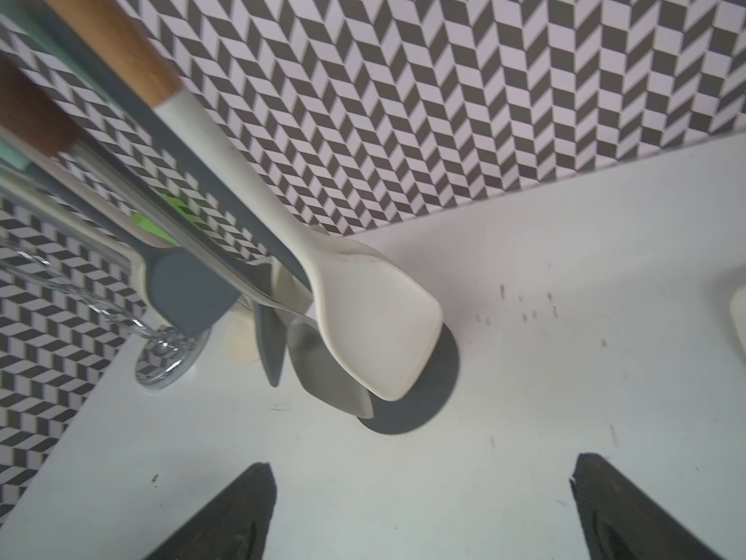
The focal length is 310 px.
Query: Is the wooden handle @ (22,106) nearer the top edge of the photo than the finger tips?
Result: Yes.
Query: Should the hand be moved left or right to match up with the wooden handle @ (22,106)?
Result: From what I can see, left.
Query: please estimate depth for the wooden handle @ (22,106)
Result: Looks like 4.7in.
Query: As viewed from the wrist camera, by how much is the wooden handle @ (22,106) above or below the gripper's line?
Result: 3.6in up.
